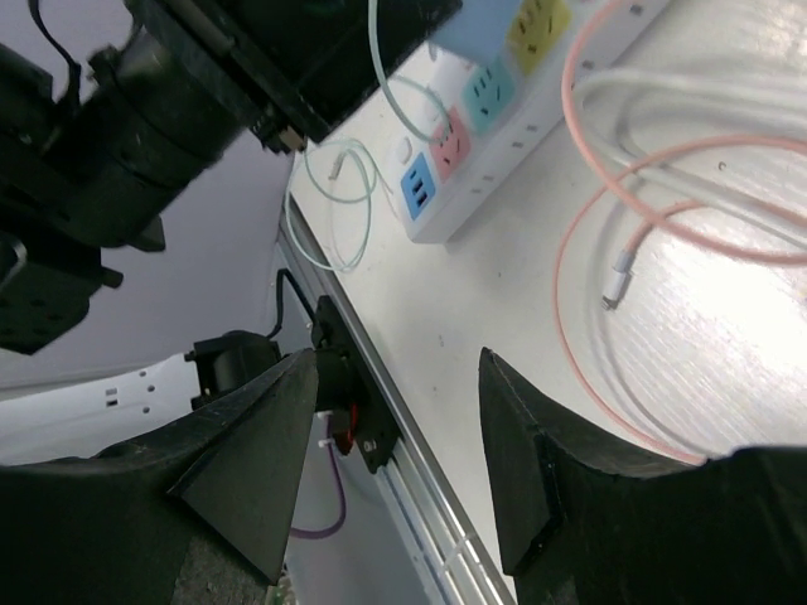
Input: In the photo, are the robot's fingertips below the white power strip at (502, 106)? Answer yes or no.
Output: Yes.
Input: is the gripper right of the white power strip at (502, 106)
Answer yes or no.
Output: No.
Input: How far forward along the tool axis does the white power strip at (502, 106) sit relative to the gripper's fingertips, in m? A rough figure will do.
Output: 0.16 m.
